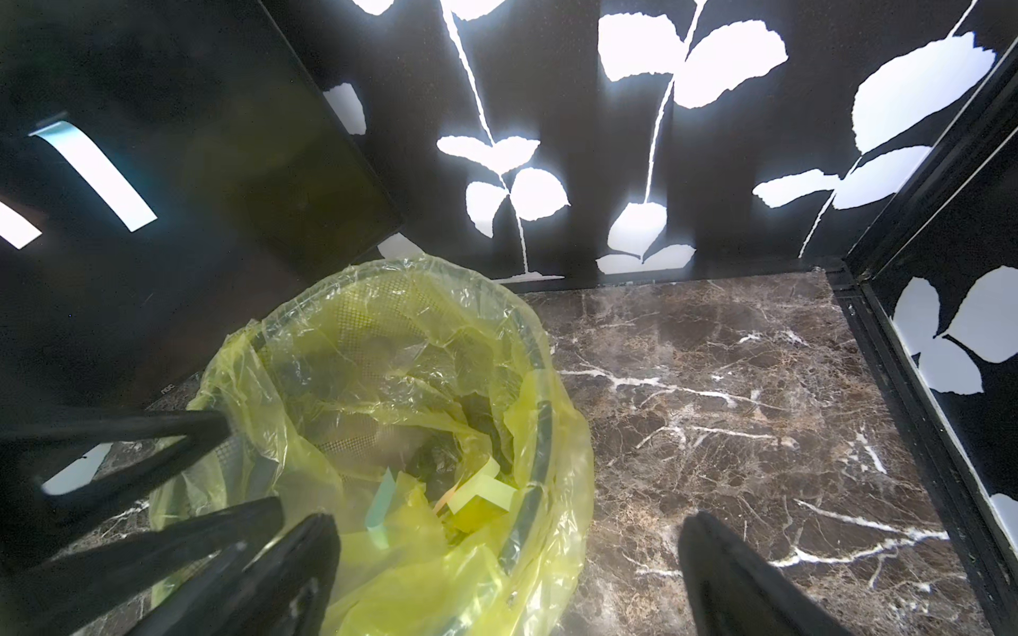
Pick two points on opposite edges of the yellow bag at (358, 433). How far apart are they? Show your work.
Actual span ~ 26.6 cm
Opposite edges: (211, 361), (584, 544)
Span in pixels = sqrt((584 - 211)**2 + (544 - 361)**2) = 415 px
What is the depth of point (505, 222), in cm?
51.5
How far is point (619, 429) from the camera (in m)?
0.43
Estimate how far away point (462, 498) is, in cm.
38.3
